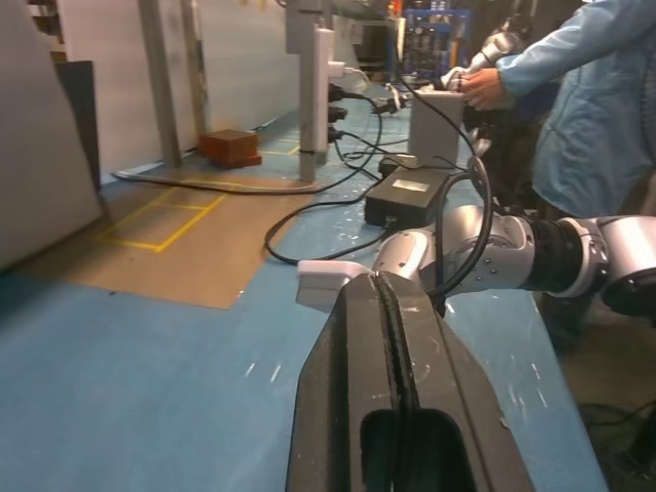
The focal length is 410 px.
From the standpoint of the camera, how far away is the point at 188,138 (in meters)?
0.960

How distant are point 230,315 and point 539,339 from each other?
319 mm

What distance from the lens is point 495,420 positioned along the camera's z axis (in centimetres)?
6.1

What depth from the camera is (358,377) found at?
65 millimetres

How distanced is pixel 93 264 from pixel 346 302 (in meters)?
0.560

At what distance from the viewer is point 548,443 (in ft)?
0.976

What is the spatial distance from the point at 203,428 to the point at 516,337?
0.301 m

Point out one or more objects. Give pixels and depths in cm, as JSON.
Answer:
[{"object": "blue coat", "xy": [589, 103], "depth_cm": 88.4}]

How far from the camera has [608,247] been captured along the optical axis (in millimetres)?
308

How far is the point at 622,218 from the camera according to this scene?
31.9 cm

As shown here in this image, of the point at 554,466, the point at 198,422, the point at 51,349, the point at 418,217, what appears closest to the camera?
the point at 554,466

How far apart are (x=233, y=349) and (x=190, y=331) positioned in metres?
0.058

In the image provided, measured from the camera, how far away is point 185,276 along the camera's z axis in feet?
1.676

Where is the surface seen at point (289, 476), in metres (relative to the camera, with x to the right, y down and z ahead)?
(-0.005, 0.032, 0.056)

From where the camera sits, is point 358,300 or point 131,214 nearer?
point 358,300

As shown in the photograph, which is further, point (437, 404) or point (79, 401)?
point (79, 401)

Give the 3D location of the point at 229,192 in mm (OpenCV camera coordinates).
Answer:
(-188, -107, 765)

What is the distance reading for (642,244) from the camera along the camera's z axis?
0.295m
